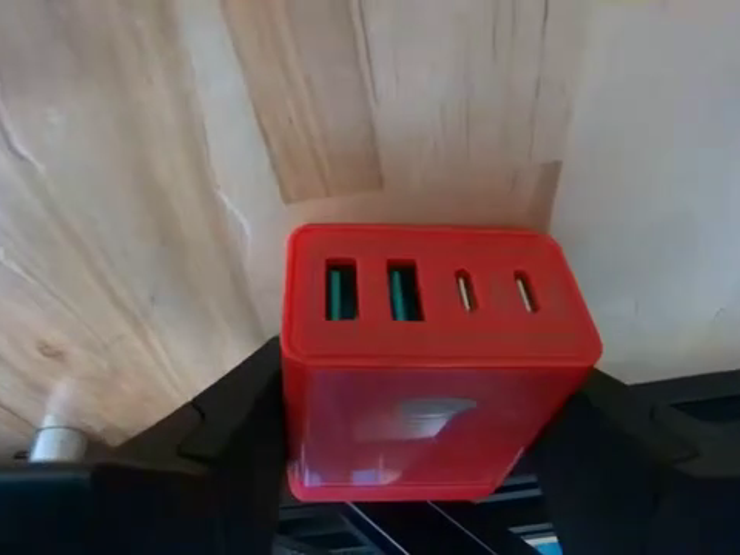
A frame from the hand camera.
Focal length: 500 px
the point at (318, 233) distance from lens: 7.8 cm
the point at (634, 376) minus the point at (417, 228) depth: 4.8 cm
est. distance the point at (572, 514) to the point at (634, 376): 6.2 cm
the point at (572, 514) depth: 7.9 cm
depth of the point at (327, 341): 6.9 cm
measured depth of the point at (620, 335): 11.2 cm
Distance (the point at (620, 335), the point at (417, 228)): 6.1 cm
